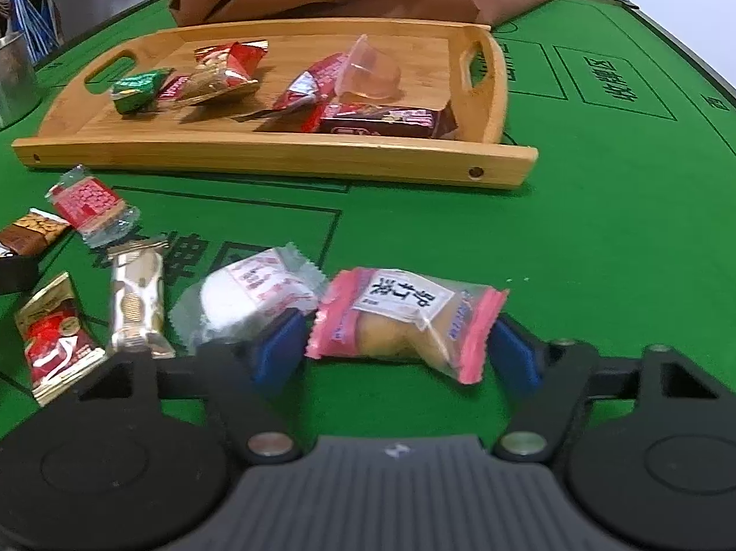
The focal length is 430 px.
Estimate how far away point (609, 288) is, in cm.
18.8
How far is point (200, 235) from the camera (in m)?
0.21
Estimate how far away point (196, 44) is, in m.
0.42
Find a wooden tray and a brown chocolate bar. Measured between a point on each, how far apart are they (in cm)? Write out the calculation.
Wooden tray: pixel (91, 137), depth ≈ 23.4 cm
Brown chocolate bar: pixel (356, 118), depth ≈ 24.8 cm
Offset across the image ≈ 18.1 cm
Depth offset = 24.8 - 23.4 = 1.4 cm
Straight-line distance = √(offset across the image² + depth offset²) = √(18.1² + 1.4²) = 18.2 cm
